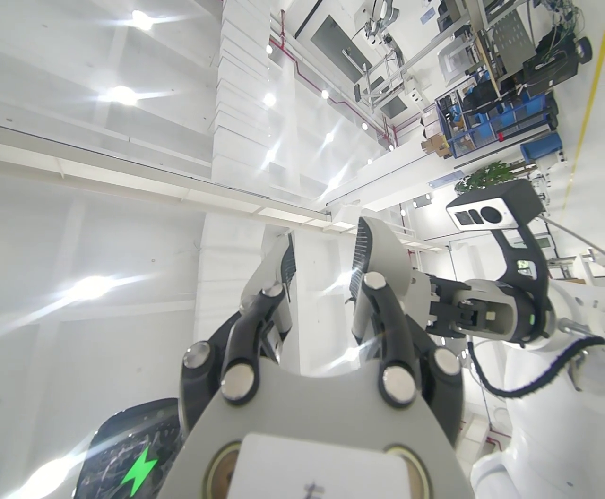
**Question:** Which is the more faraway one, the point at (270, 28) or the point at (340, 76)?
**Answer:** The point at (340, 76).

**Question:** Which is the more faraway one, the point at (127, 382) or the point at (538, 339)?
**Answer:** The point at (127, 382).

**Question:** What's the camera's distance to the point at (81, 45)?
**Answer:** 3.07 m.

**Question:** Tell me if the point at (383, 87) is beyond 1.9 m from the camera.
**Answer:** Yes.

